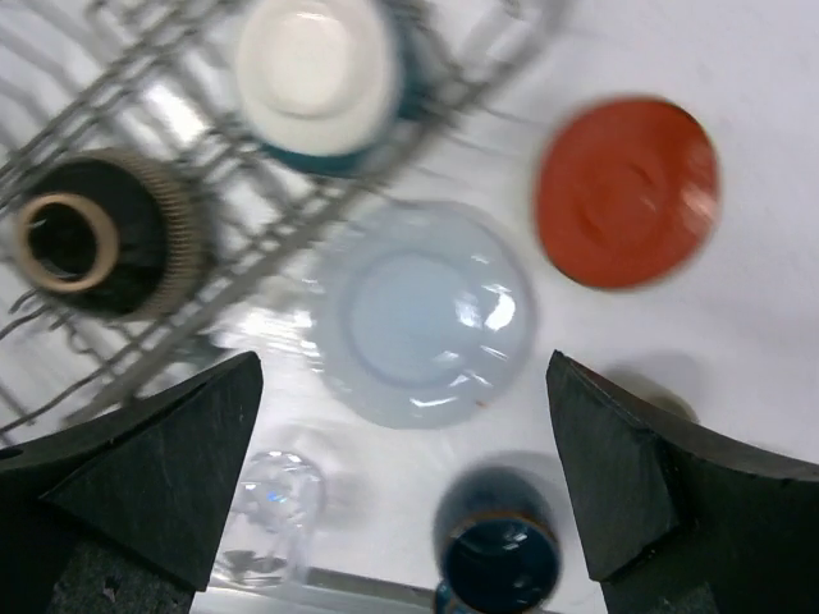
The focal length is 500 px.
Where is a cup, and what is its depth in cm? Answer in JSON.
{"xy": [495, 544], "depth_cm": 32.4}
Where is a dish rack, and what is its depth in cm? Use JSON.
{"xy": [151, 54], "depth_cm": 32.2}
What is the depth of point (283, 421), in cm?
36.5
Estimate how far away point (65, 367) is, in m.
0.360
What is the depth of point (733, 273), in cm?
34.1
